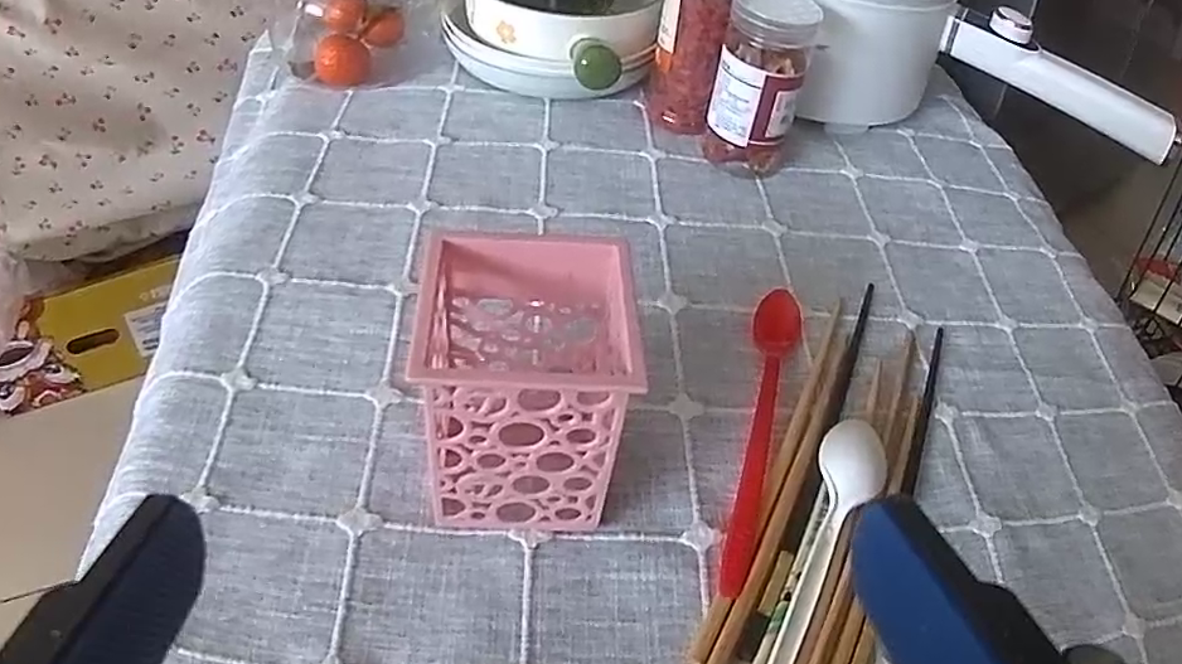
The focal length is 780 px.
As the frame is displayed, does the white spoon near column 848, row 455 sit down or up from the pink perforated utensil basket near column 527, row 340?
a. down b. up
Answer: a. down
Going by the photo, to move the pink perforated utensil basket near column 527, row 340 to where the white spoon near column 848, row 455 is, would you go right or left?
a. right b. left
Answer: a. right
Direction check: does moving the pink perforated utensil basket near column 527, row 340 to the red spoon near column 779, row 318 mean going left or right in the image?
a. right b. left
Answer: a. right
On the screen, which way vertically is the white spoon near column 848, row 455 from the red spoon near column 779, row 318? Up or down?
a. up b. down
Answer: b. down
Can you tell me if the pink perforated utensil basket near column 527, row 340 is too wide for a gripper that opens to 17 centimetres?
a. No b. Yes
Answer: a. No
